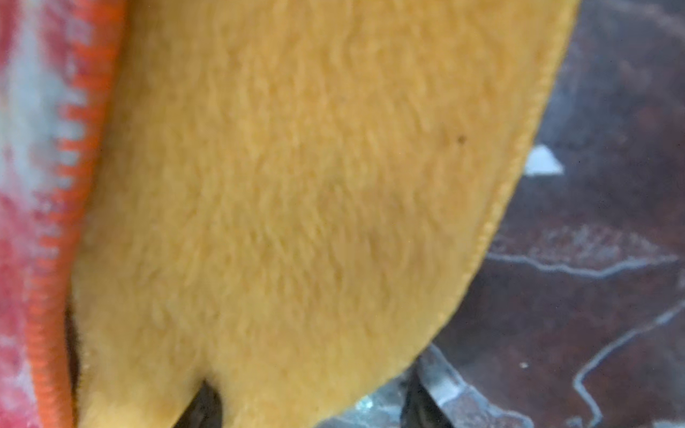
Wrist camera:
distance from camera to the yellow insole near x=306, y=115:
5.8 centimeters
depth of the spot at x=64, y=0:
4.1 centimeters
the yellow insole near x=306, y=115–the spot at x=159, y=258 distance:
4.2 centimeters
